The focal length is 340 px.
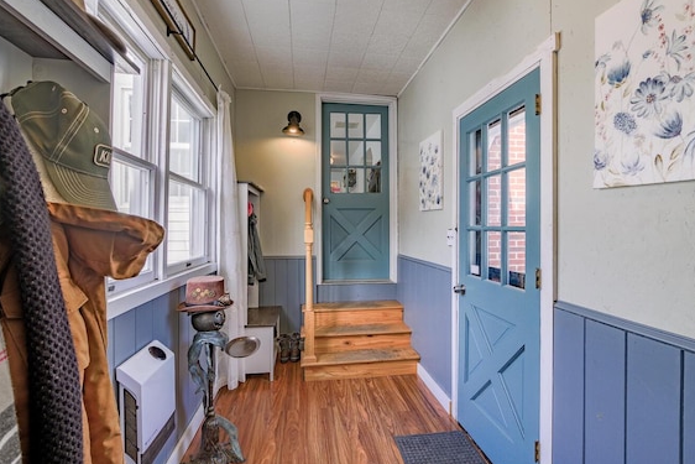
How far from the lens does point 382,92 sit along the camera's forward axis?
3.51 m

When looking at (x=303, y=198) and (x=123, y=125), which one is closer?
(x=123, y=125)

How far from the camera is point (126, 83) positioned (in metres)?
1.65

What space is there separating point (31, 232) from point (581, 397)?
5.25 feet

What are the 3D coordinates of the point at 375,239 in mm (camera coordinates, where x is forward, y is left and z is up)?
(3725, -317, -81)

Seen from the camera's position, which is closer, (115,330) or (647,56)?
(647,56)

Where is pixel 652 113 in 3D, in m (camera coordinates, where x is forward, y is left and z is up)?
(0.94, -0.90, 0.35)

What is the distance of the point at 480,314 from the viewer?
1.92 metres

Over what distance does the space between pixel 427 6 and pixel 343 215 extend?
209 centimetres

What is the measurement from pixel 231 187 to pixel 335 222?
1.26 meters

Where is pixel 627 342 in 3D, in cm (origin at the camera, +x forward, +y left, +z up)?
(102, -89, -35)

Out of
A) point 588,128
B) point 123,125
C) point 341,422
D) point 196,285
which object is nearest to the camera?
point 588,128

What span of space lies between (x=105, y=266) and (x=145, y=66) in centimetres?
152

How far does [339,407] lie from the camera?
2402mm

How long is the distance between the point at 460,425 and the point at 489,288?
3.21ft

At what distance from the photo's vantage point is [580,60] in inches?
47.6

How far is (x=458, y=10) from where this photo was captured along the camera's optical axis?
2.13 m

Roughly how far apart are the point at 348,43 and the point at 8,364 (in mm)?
2711

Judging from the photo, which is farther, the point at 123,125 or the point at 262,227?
the point at 262,227

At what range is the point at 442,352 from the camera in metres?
2.44

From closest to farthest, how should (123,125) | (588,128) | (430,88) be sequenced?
(588,128) → (123,125) → (430,88)

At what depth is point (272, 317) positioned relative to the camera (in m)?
3.10

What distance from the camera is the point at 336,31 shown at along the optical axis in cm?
242
